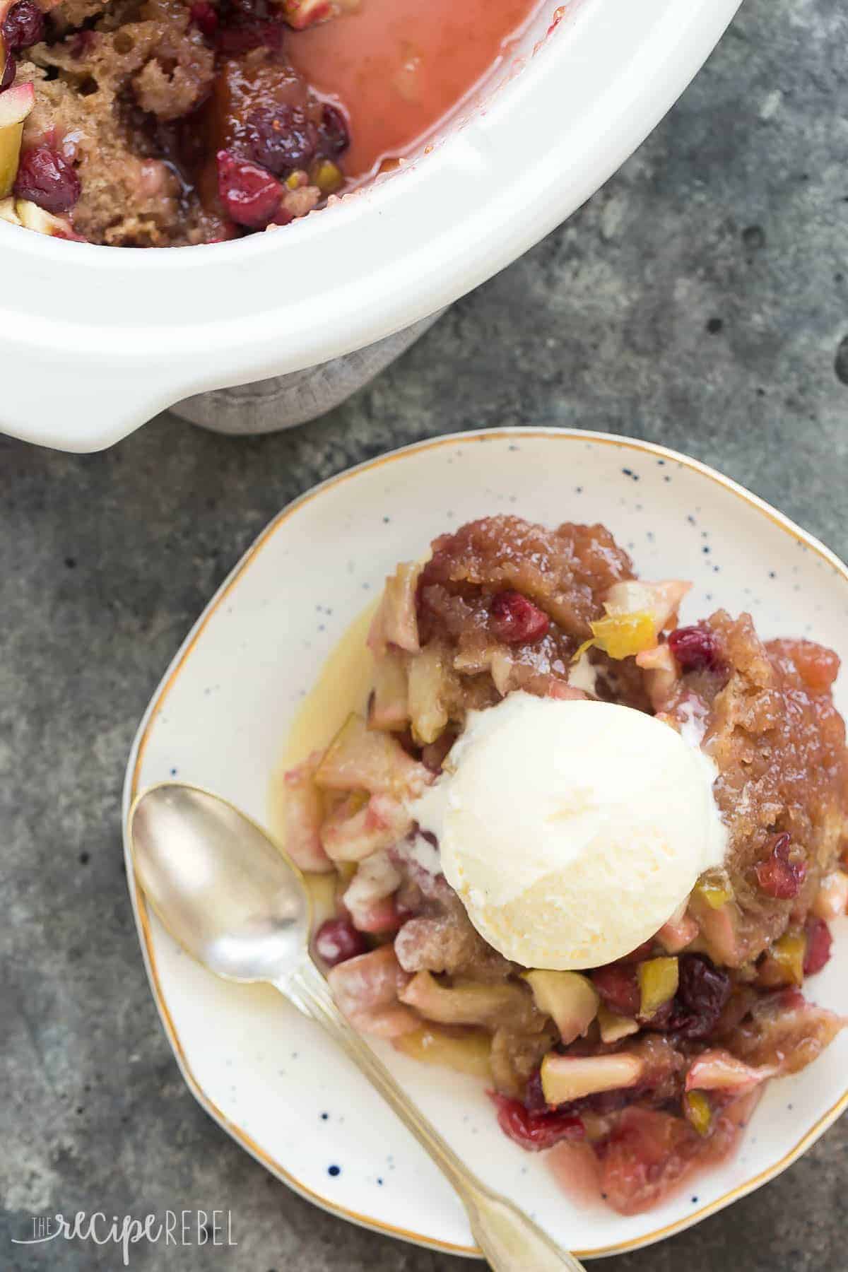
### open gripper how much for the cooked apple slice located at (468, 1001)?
0.009 meters

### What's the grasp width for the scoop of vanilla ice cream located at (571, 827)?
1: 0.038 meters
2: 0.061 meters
2

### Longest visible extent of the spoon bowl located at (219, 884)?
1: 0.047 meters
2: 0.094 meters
1

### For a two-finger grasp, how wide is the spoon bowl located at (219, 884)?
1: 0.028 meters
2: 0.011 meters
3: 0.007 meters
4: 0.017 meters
1

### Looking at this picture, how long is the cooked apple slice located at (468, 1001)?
0.027 meters

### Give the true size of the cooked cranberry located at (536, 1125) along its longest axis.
0.018 meters

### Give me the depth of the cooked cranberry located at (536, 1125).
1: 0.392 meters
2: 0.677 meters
1

